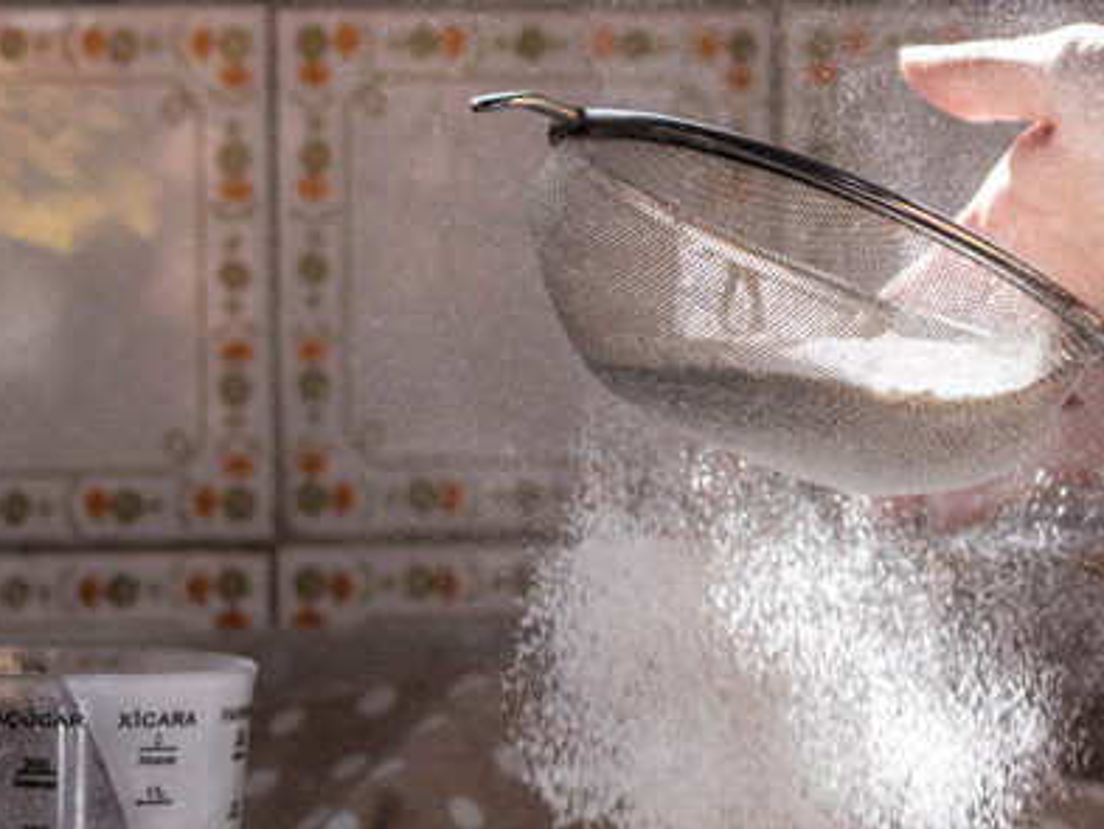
Input: How far away does the sieve metal rim at pixel (x=827, y=184) sit from the point where this was shot?
Output: 872 millimeters.
Input: How much distance lies between the sieve metal rim at pixel (x=827, y=184) and the fine mesh sieve at pixel (x=799, y=307), point to point?
Output: 40 millimeters.
